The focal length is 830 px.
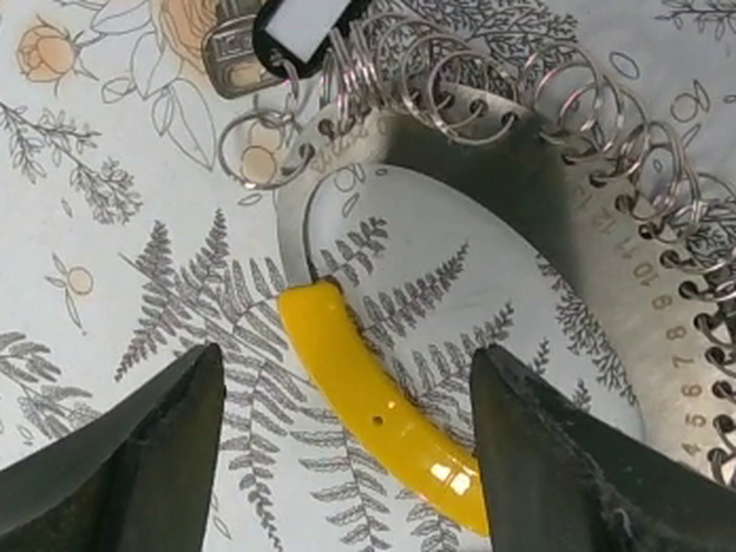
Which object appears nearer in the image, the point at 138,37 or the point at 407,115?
the point at 407,115

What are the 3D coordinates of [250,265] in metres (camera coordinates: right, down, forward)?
(-0.032, -0.003, 0.223)

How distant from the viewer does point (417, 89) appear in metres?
0.201

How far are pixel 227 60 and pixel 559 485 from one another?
15.9 centimetres

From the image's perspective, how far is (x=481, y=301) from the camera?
20.7 centimetres

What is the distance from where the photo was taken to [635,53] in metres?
0.188

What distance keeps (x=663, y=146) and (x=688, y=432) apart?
0.067 metres

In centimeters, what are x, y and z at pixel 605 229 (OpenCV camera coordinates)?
(5.5, -1.1, 19.2)

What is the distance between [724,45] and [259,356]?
0.454 feet

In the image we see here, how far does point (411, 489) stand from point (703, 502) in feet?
0.470

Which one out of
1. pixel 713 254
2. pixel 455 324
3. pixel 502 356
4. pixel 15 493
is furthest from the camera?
pixel 455 324

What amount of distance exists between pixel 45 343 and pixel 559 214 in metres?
0.155

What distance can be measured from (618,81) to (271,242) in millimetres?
96

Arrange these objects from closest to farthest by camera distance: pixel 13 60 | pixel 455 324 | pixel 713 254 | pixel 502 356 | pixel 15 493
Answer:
pixel 15 493 < pixel 502 356 < pixel 713 254 < pixel 455 324 < pixel 13 60

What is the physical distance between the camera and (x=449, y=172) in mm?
200

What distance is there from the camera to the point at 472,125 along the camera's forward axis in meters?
0.197

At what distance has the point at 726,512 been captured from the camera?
7.6 cm

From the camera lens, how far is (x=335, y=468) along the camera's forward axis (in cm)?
22.6

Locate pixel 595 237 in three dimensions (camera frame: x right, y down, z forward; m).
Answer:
(0.053, -0.009, 0.193)

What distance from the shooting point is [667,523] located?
0.237ft

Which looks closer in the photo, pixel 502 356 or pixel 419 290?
pixel 502 356

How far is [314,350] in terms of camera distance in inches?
8.52

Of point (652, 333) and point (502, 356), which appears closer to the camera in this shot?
point (502, 356)
